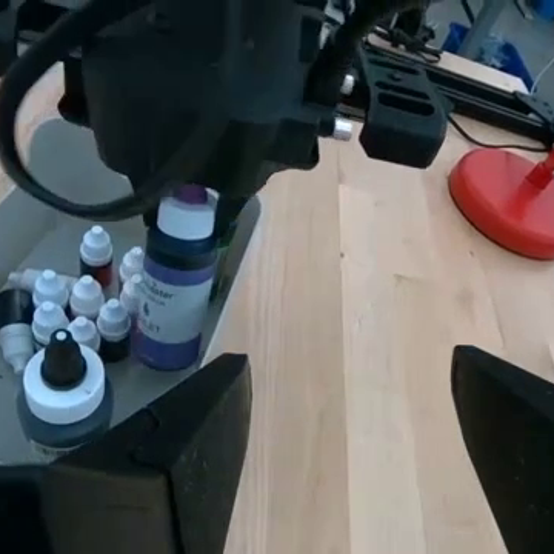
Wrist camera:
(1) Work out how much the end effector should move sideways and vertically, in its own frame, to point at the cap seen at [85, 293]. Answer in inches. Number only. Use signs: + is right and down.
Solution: (-5.0, 1.7)
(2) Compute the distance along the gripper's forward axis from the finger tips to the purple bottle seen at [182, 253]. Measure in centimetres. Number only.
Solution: 11.7
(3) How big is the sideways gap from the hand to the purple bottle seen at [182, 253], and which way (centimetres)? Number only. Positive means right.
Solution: -6.6
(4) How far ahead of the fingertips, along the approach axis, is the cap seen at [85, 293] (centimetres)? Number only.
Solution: 14.8
